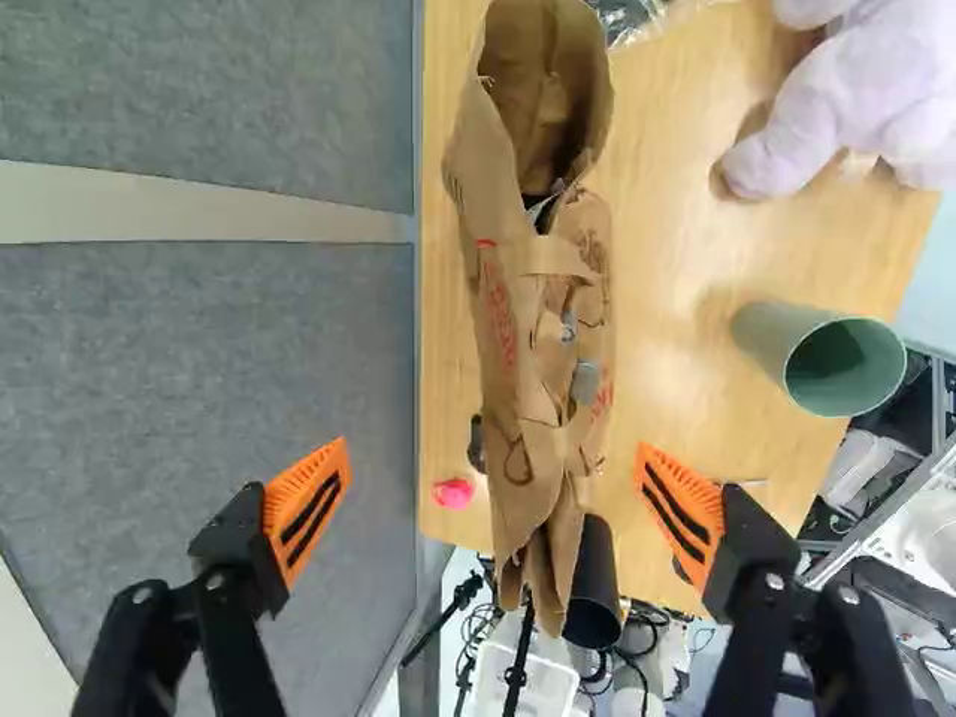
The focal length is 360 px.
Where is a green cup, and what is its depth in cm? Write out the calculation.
Position in the image: (838, 365)
Endpoints: (806, 410), (824, 311)
Size in pixels = sqrt((824 - 806)**2 + (410 - 311)**2) = 101 px
Actual size ~ 9.0 cm
Distance from the camera = focal length * actual size / size in pixels = 360 * 9.0 / 101 = 32.1 cm
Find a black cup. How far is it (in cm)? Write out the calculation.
Position in the image: (592, 626)
Endpoints: (589, 647), (610, 531)
Size in pixels = sqrt((610 - 589)**2 + (647 - 531)**2) = 118 px
Actual size ~ 16.4 cm
Distance from the camera = focal length * actual size / size in pixels = 360 * 16.4 / 118 = 50.0 cm
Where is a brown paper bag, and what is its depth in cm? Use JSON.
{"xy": [532, 120], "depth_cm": 25.0}
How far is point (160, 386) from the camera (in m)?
0.259
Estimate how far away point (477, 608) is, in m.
1.166
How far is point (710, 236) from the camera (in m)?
0.430
